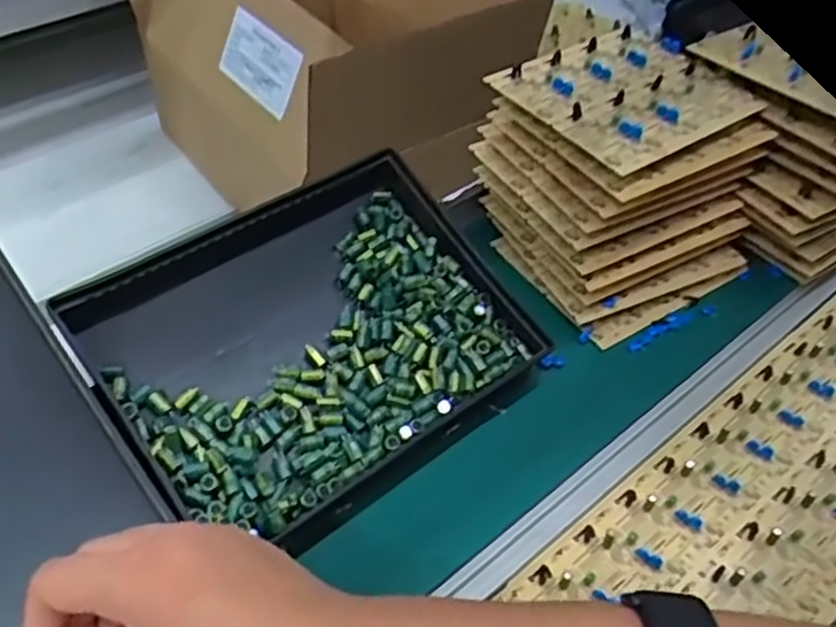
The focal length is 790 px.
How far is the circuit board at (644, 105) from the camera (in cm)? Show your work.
Edge pixels: (484, 79), (761, 107)
Physical size ≈ 18.0 cm
Size in pixels = √((761 - 484)² + (107 - 79)²) = 278 px
Depth = focal length × physical size / size in pixels = 790 × 18.0 / 278 = 51.2 cm
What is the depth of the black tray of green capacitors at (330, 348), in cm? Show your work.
Edge pixels: (133, 454), (468, 243)
Physical size ≈ 22.7 cm
Size in pixels = √((468 - 133)² + (454 - 243)²) = 396 px
Depth = focal length × physical size / size in pixels = 790 × 22.7 / 396 = 45.3 cm
